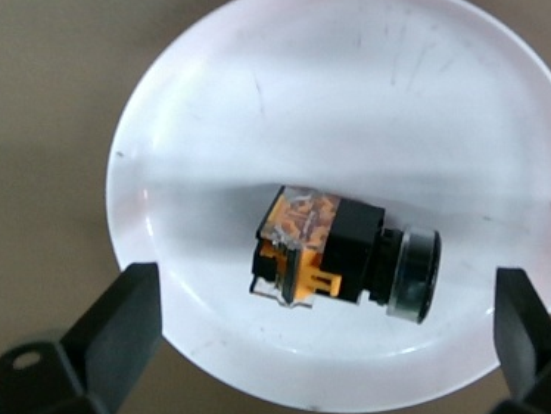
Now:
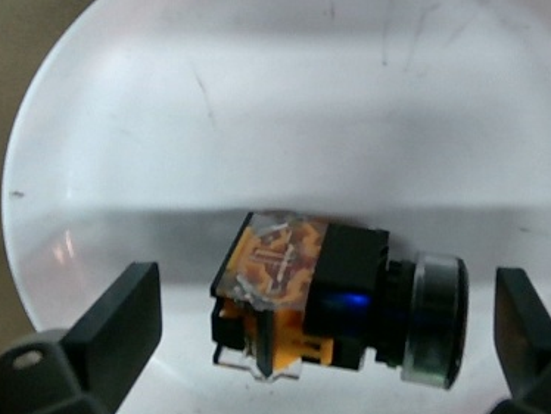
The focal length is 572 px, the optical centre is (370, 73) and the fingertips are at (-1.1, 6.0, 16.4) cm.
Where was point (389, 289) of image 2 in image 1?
[383, 246]
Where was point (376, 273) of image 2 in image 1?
[374, 236]
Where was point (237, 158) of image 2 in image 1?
[278, 144]
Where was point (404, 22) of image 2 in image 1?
[409, 55]
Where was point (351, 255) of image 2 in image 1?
[356, 222]
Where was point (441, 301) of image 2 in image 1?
[420, 258]
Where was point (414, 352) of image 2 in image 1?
[397, 295]
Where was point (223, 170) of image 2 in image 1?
[266, 152]
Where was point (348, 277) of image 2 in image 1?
[354, 236]
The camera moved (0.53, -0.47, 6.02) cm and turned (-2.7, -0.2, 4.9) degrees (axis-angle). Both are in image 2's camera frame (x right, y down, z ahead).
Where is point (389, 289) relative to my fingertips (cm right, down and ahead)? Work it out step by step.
Match in image 1: (383, 246)
Lens distortion: small
Without the rotation = (383, 246) rotated by (2.7, 0.2, -4.9) degrees = (398, 215)
Disparity in y = 215 - 289 = -74 px
Pixels from centre = 215 - 73 = 142 px
Depth = (focal length * move down - pixels from centre * move ahead) / disparity = (572 * (-0.47) - 142 * 6.02) / (-74) = (-268.84 - 854.84) / (-74) = -1123.68 / (-74) = 15.2 cm
Right of the camera = (x - centre x) * depth / focal length = (389 - 370) * 15.2 / 572 = 0.5 cm
Down from the camera = (y - centre y) * depth / focal length = (289 - 73) * 15.2 / 572 = 5.7 cm
From the fingertips = (right, down, depth) - fingertips = (0.5, 5.7, 15.2) - (-1.1, 6.0, 16.4) = (1.6, -0.3, -1.2) cm
If I closed now, would that point be between the fingertips? yes
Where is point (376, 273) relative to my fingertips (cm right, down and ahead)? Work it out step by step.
Match in image 1: (374, 236)
Lens distortion: small
Without the rotation = (374, 236) rotated by (2.7, 0.2, -4.9) degrees = (389, 206)
Disparity in y = 206 - 273 = -67 px
Pixels from centre = 206 - 73 = 133 px
Depth = (focal length * move down - pixels from centre * move ahead) / disparity = (572 * (-0.47) - 133 * 6.02) / (-67) = (-268.84 - 800.66) / (-67) = -1069.5 / (-67) = 16.0 cm
Right of the camera = (x - centre x) * depth / focal length = (376 - 370) * 16.0 / 572 = 0.2 cm
Down from the camera = (y - centre y) * depth / focal length = (273 - 73) * 16.0 / 572 = 5.6 cm
From the fingertips = (right, down, depth) - fingertips = (0.2, 5.6, 16.0) - (-1.1, 6.0, 16.4) = (1.3, -0.4, -0.4) cm
If I closed now, would that point be between the fingertips? yes
